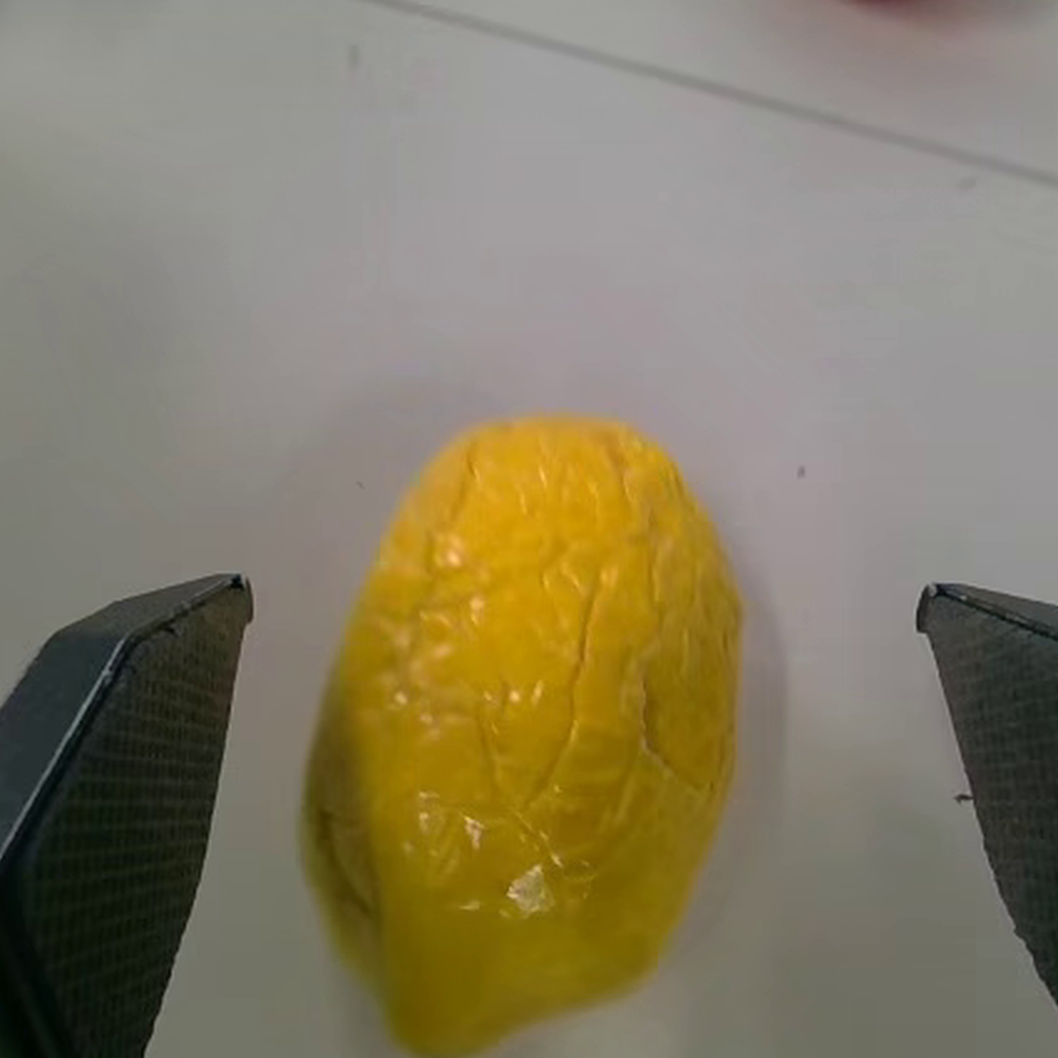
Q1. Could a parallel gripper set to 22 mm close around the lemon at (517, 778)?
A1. no

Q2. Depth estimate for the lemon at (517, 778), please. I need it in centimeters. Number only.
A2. 9.3

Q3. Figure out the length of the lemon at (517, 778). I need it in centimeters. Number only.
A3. 7.4

